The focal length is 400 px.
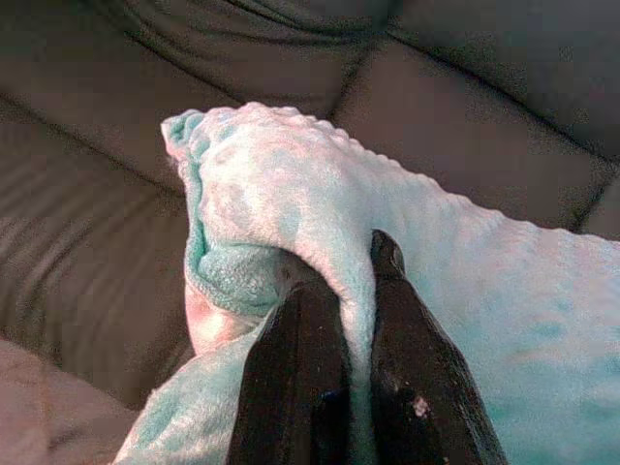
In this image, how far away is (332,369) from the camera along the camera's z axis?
6.1 cm

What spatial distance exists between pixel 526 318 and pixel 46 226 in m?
0.464

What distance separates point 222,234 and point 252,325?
0.027 meters

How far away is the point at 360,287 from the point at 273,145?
5.9cm

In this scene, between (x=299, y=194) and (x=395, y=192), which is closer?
(x=299, y=194)

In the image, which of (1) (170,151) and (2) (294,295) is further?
(1) (170,151)

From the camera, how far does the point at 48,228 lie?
41.7 cm

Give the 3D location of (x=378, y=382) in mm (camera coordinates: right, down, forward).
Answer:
(10, 24, 63)

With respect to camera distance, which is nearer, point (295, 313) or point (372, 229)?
point (295, 313)

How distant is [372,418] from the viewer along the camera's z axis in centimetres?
6.5

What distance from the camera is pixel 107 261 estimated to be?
42.2 cm

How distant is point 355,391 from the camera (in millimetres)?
66

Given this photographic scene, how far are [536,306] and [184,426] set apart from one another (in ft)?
0.348

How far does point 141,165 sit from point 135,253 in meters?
0.155

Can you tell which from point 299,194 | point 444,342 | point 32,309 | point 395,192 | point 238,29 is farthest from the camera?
point 238,29

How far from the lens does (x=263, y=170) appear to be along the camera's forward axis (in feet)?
0.337

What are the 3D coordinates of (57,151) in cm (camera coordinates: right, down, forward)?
(-32.2, -10.5, 48.3)

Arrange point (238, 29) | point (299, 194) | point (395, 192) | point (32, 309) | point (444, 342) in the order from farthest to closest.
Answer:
point (238, 29), point (32, 309), point (395, 192), point (299, 194), point (444, 342)

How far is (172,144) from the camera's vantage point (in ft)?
0.494

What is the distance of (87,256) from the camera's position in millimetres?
417

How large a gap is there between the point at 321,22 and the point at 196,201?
68.0 cm

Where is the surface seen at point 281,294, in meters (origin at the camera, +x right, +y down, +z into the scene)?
(-0.007, 0.013, 0.086)

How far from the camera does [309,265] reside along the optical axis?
80 millimetres
